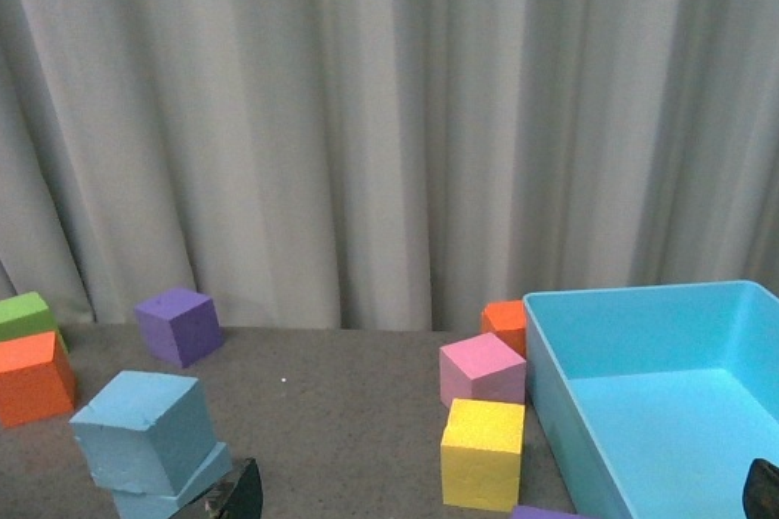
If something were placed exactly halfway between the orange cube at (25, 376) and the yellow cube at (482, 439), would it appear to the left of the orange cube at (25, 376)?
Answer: no
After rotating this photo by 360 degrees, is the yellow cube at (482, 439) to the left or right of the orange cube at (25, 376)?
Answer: right
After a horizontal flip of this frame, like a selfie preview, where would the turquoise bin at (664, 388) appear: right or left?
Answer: left
